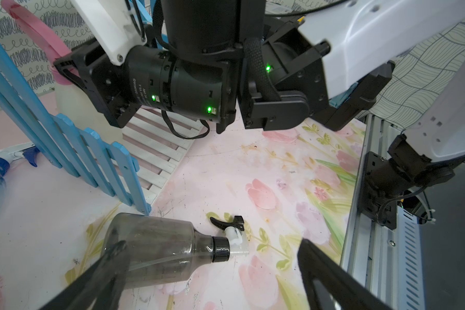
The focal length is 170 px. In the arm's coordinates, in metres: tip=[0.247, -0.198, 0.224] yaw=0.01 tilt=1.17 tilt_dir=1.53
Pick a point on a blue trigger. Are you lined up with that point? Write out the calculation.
Blue trigger: at (30, 153)
Where the gripper would land if it went straight down: (198, 285)
Gap right in the picture: about -0.309 m
Gap up in the picture: about 0.173 m
Picture right, in the arm's axes = (cos(yaw), sin(yaw)) = (cos(0.01), sin(0.01)) = (1.000, 0.010)
Picture up, in the arm's axes = (-sin(yaw), cos(yaw)) = (-0.010, 1.000)
Move = gap right * picture right + gap up * picture up = -0.309 * (1.000, 0.010) + 0.173 * (-0.010, 1.000) = (-0.311, 0.170) m
New position = tip + move = (0.247, -0.198) + (-0.311, 0.170) = (-0.064, -0.028) m
Distance to move = sqrt((-0.311)^2 + 0.170^2) = 0.354 m
Lined up (within 0.02 m)? 0.354 >= 0.02, so no
